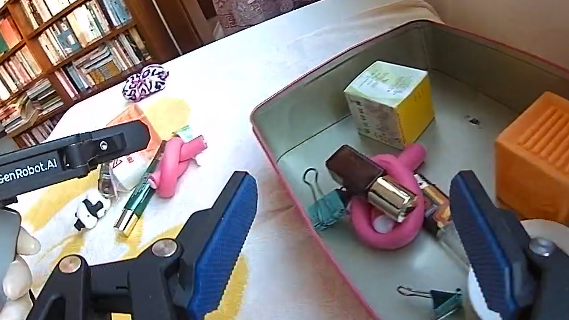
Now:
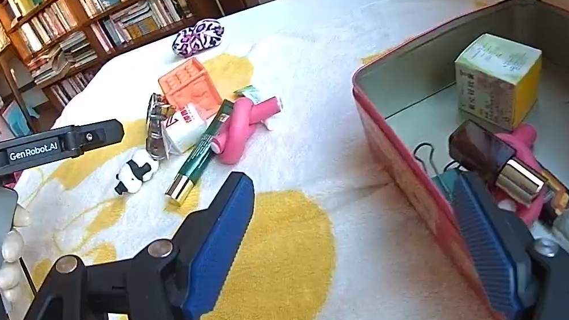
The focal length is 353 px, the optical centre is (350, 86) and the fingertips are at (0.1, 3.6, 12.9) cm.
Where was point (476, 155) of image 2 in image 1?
[348, 178]
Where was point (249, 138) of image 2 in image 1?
[182, 174]
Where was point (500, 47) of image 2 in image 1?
[388, 73]
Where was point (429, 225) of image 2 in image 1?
[320, 242]
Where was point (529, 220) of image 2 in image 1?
[408, 234]
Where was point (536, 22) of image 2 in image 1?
[434, 43]
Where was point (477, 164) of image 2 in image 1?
[350, 185]
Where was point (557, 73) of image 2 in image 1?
[458, 90]
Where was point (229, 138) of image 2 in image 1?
[162, 175]
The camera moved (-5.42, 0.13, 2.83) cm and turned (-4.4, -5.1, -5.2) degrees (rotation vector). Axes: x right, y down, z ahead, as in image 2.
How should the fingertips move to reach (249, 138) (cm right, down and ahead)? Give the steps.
Same point in image 1: (182, 174)
Lens distortion: too large to triangulate
Estimated depth ≈ 31.9 cm
Right of the camera ≈ -9.5 cm
Down from the camera ≈ 4.9 cm
Offset = (right, down, depth) - fingertips = (-9.5, 4.9, 31.9) - (0.1, 3.6, 12.9) = (-9.6, 1.3, 19.0) cm
Between the fingers? no
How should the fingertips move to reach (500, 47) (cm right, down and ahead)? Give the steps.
Same point in image 1: (388, 73)
Lens distortion: too large to triangulate
Estimated depth ≈ 24.0 cm
Right of the camera ≈ 11.0 cm
Down from the camera ≈ -2.8 cm
Offset = (right, down, depth) - fingertips = (11.0, -2.8, 24.0) - (0.1, 3.6, 12.9) = (10.9, -6.4, 11.1) cm
Between the fingers? no
